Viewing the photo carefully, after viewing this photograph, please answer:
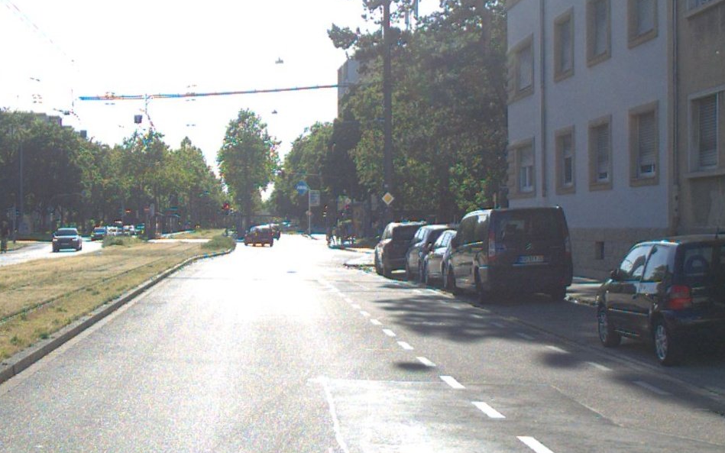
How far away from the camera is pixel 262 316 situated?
2152 centimetres

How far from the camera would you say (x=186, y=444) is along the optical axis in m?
8.91

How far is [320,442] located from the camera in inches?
365

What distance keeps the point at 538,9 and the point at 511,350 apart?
23.6 metres

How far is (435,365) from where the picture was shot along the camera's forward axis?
14.8m

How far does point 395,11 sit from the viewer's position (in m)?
54.6

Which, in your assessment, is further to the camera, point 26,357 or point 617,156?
point 617,156

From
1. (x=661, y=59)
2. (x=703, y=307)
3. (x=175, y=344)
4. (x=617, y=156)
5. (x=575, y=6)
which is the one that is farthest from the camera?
(x=575, y=6)

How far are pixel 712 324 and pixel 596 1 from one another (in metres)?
19.2

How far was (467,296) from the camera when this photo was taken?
2886 centimetres

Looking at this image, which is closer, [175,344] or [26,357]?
[26,357]

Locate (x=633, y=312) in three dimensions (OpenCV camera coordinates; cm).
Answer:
(350, 105, 1628)

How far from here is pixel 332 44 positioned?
187ft

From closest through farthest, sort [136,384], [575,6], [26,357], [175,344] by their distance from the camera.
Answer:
[136,384] → [26,357] → [175,344] → [575,6]

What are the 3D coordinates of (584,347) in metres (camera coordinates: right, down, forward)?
(3.14, 1.63, 17.80)

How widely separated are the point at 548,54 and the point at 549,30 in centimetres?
72

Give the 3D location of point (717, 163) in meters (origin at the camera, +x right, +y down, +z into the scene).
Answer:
(7.04, -1.21, 25.08)

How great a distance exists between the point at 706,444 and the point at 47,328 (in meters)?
10.0

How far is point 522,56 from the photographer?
137 feet

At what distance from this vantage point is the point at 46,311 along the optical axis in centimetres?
2001

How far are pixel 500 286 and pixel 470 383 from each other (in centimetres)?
1230

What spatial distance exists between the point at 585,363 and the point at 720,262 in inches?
77.7

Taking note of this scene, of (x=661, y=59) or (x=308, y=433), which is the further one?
(x=661, y=59)
